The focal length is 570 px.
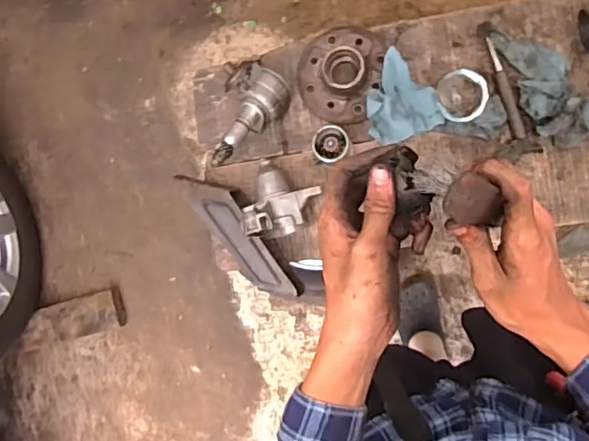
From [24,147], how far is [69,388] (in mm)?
632

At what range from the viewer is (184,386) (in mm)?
1391

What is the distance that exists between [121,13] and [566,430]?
138.9 cm

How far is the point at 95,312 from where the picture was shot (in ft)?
4.470

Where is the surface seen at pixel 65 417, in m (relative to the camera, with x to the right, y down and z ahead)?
(-0.580, 0.500, 1.434)

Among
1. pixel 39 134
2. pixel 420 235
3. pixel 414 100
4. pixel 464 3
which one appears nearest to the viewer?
pixel 420 235

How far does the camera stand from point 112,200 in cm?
143.0

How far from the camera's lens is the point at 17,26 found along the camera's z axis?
1.478 meters

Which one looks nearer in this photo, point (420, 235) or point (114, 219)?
point (420, 235)

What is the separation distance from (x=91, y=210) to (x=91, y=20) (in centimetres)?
48.9

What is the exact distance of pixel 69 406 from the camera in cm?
142.9

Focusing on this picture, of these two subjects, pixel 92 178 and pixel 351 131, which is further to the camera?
pixel 92 178

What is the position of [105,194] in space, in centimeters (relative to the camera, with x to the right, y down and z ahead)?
(-47.5, -6.5, 142.6)

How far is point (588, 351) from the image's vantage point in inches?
15.73

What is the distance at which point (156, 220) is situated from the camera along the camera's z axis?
1441mm

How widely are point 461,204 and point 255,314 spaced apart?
1082mm

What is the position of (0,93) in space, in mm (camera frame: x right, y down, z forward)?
(-761, -329, 1464)

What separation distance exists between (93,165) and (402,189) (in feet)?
4.004

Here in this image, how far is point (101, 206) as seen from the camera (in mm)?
1428

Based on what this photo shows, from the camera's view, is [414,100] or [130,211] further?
[130,211]

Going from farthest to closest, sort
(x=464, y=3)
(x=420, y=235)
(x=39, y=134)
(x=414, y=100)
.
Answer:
(x=39, y=134) > (x=464, y=3) > (x=414, y=100) > (x=420, y=235)

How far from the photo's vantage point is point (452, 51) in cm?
84.9

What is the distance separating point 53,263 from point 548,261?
1322 mm
